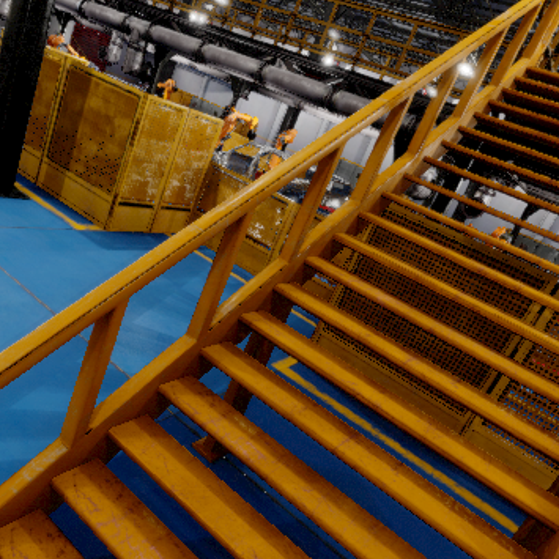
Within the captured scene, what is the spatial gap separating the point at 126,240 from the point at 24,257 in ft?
7.38

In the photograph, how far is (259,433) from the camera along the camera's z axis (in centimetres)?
283

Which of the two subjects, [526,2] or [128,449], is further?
[526,2]

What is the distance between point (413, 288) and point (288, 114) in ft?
58.0

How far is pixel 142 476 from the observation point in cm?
352

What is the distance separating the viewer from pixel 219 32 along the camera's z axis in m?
13.4

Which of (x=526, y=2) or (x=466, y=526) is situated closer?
(x=466, y=526)

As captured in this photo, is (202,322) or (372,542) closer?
(372,542)

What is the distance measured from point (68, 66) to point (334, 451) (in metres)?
8.22

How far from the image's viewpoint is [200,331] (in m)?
2.95

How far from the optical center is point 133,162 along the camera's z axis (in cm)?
796

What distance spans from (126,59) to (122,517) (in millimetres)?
14435

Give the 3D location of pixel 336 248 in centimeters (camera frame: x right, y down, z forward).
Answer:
(44, -24, 407)

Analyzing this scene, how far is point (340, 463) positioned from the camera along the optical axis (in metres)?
4.72

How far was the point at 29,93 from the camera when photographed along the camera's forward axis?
7.43 meters

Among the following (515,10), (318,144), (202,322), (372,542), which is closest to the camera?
(372,542)

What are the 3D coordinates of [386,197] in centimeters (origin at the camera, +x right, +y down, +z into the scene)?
(87, -67, 430)

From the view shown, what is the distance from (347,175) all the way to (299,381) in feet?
53.7

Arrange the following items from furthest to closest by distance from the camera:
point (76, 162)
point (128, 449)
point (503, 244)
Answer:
point (76, 162), point (503, 244), point (128, 449)

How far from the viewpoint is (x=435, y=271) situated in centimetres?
582

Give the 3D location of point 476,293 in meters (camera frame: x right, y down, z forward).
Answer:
(2.05, 0.16, 5.49)

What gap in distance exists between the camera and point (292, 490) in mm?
2494

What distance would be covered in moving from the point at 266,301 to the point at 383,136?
5.11 ft
